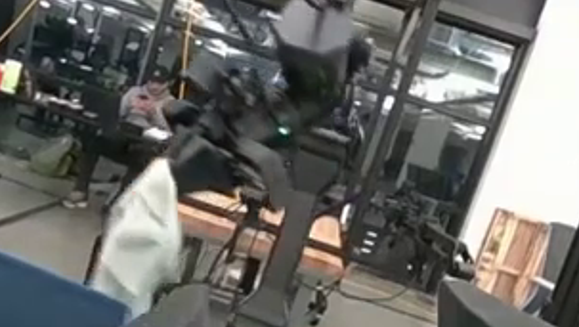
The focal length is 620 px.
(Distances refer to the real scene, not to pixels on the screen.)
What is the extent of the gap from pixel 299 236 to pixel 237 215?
1.377m

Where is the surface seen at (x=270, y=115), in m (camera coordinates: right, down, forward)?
(-0.019, -0.045, 0.591)

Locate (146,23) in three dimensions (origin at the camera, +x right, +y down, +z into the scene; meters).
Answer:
(-1.087, -1.047, 4.715)

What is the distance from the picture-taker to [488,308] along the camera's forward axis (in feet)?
0.300

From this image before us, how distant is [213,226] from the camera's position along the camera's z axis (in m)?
2.056

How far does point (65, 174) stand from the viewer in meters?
4.734

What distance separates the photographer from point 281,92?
23.25 inches

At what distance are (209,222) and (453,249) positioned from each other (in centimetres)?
80.8

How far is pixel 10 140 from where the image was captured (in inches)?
186.97

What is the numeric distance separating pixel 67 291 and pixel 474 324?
1.271 ft

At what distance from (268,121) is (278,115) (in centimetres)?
1.1

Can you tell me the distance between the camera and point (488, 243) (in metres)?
4.973

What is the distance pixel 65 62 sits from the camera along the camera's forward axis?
15.455ft

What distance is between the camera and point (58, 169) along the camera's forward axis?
15.547 ft

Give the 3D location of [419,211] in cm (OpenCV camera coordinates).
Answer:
(49.0, 18.3, 235.7)

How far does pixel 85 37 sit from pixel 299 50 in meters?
4.529

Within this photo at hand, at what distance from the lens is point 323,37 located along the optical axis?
21.98 inches
